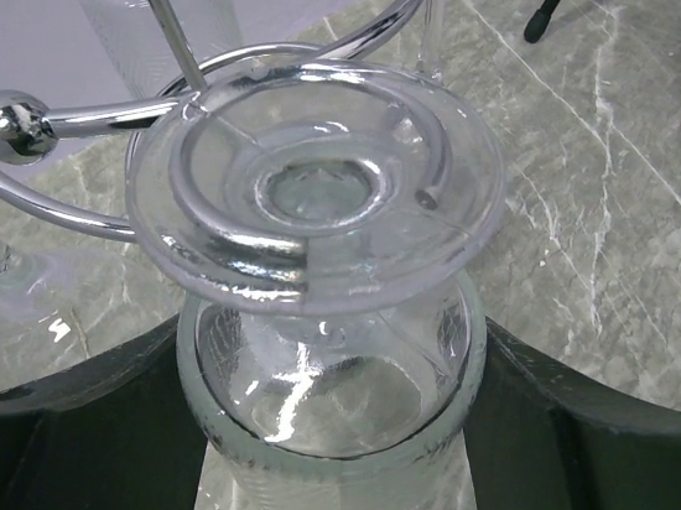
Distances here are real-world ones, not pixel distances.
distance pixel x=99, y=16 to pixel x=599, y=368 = 13.6 in.
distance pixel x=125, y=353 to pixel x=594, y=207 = 14.2 in.
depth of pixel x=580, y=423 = 2.5 in.
